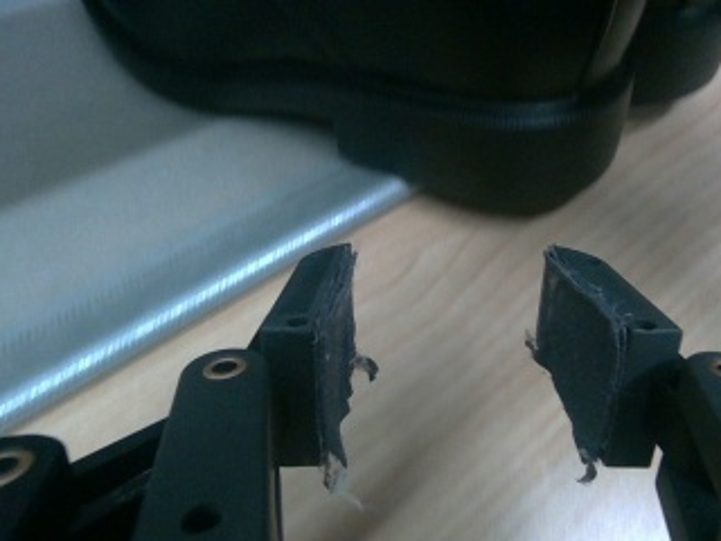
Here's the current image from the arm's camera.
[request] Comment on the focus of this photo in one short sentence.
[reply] The image is somewhat soft and grainy, with the background blurrier than the gripper's fingers.
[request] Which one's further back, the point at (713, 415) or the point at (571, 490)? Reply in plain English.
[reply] Between the point at (713, 415) and the point at (571, 490), the object deeper in the scene is the point at (571, 490).
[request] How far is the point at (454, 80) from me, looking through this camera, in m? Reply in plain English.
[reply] The point at (454, 80) is at a depth of 0.15 m.
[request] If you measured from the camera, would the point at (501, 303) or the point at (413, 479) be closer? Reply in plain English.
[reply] Between the point at (501, 303) and the point at (413, 479), the one closer to the camera is the point at (413, 479).
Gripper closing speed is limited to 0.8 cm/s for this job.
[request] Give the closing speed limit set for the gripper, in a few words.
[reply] 0.8 cm/s
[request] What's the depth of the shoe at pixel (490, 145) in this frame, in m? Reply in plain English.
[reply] The range from the camera to the shoe at pixel (490, 145) is 0.16 m.
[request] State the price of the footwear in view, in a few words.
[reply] Can't tell from the photo.
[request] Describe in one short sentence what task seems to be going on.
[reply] The open gripper seems to be reaching toward a dark shoe, perhaps to pick it up or move it.
